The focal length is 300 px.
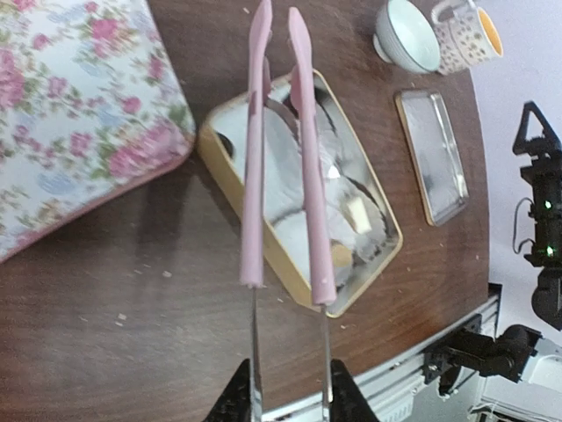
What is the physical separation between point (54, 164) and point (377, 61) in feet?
1.257

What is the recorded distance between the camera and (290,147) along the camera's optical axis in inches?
9.57

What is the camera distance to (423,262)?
15.09 inches

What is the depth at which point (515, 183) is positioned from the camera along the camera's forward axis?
1.662ft

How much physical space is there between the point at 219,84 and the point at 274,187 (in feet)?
0.348

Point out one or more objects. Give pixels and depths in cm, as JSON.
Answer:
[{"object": "gold-sided tin box", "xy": [285, 264], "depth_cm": 23.0}, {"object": "flowered tray", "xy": [79, 114], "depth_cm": 17.6}, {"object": "chocolate", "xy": [356, 214], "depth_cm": 28.9}]

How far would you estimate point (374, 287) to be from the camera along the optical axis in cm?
33.2

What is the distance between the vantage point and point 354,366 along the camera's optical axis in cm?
31.7

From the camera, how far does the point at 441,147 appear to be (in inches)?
16.31

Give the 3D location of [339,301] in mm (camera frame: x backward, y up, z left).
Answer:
(-256, -74, -45)

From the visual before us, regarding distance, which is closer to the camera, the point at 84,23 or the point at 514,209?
the point at 84,23

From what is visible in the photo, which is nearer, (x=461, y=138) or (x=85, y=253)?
(x=85, y=253)

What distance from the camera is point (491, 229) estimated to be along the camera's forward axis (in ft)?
1.854

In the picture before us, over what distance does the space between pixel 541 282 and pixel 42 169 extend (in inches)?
20.79

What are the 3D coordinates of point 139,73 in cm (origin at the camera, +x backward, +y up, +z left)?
(-19.8, 11.8, 12.1)

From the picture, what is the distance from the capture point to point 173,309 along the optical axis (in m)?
0.220

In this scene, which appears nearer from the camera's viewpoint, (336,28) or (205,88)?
(205,88)

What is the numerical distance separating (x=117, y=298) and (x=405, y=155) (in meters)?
0.364
